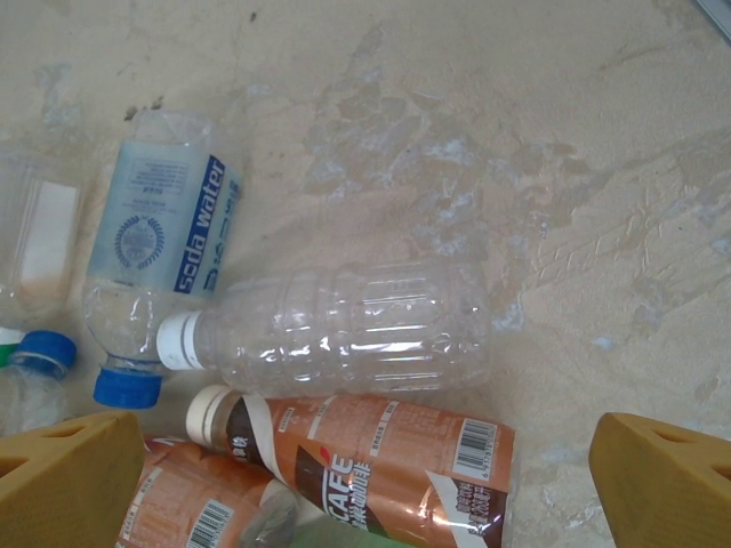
gripper aperture needed for the white-capped bottle @ <392, 328>? Use millimeters. A rough figure will do. Digits only. 58
How far is the white-capped bottle @ <392, 328> from the blue-capped bottle @ <153, 268>? Use millimeters. A rough figure will do. Digits only. 127
Camera-to-blue-capped bottle @ <153, 268> range? Use millimeters. A rough figure will do. Digits only. 228
